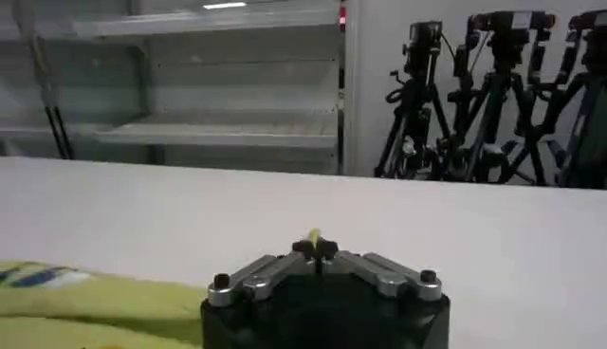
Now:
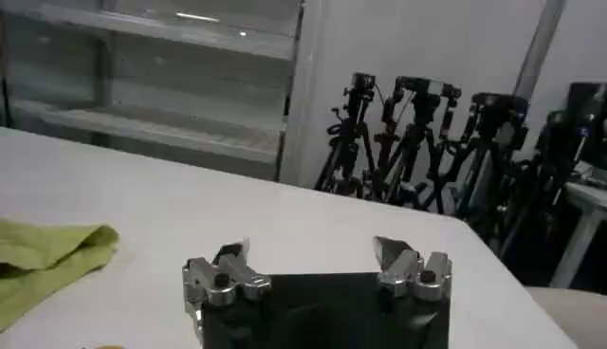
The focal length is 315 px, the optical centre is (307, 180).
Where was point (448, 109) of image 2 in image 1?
[537, 44]
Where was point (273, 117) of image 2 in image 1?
[326, 93]
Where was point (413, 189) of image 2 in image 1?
[500, 150]
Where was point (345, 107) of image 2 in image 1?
[406, 68]
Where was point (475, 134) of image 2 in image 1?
[580, 69]
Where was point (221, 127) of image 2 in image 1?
[270, 116]
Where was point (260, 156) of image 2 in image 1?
[318, 141]
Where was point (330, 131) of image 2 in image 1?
[389, 99]
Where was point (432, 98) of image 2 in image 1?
[517, 34]
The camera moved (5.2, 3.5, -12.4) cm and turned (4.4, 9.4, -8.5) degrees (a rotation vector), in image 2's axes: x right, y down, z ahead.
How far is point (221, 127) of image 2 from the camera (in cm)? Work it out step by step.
Match in image 1: (270, 116)
Lens distortion: small
Corrected for the turn = (270, 116) rotated by (-4.4, -9.4, 8.5) degrees = (226, 131)
Parallax in x = 226 - 221 = 5 px, too small to triangulate
Depth ≈ 137.5 cm
